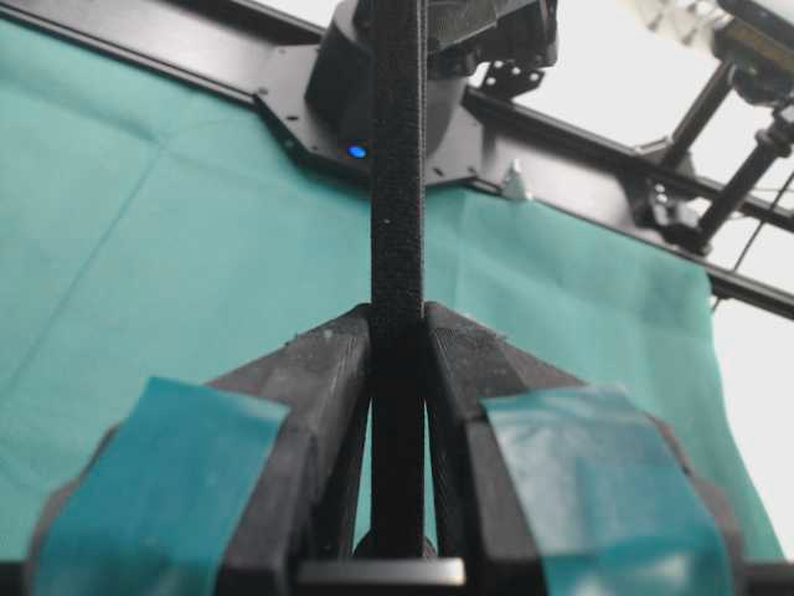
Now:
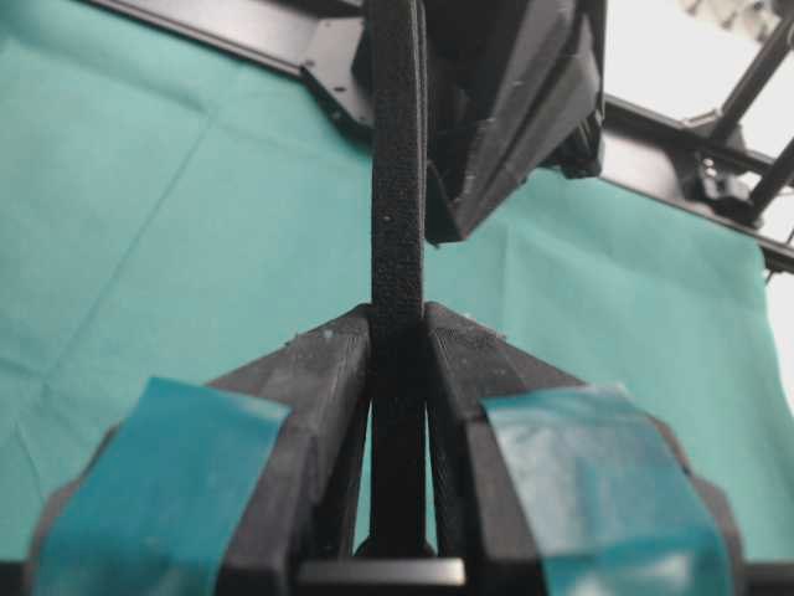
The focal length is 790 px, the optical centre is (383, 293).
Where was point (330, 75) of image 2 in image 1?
[283, 103]
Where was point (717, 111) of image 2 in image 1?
[668, 138]
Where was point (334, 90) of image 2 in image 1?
[286, 118]
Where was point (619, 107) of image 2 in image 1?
[572, 133]
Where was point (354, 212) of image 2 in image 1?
[304, 243]
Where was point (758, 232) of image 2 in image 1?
[706, 260]
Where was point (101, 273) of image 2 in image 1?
[43, 309]
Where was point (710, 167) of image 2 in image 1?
[661, 193]
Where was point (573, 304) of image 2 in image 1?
[523, 335]
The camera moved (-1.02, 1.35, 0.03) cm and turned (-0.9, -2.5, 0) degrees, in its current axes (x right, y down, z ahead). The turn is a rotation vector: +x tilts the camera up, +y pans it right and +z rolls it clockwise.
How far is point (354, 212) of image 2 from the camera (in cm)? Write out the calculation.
Same point in image 1: (304, 243)
Lens distortion: small
Without the rotation = (304, 243) rotated by (0.9, 2.5, 0) degrees = (339, 231)
Parallax in y = 231 - 212 = 19 px
Pixels from centre = 231 - 293 = -62 px
Depth = (focal length * move down - pixels from centre * move ahead) / parallax = (790 * 1.35 - (-62) * 0.03) / 19 = (1066.5 - (-1.86)) / 19 = 1068.36 / 19 = 56.2 cm
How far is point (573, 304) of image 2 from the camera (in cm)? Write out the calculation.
Same point in image 1: (523, 335)
Lens distortion: small
Without the rotation = (523, 335) rotated by (0.9, 2.5, 0) degrees = (559, 323)
Parallax in y = 323 - 304 = 19 px
Pixels from centre = 323 - 293 = 30 px
Depth = (focal length * move down - pixels from centre * move ahead) / parallax = (790 * 1.35 - 30 * 0.03) / 19 = (1066.5 - 0.9) / 19 = 1065.6 / 19 = 56.1 cm
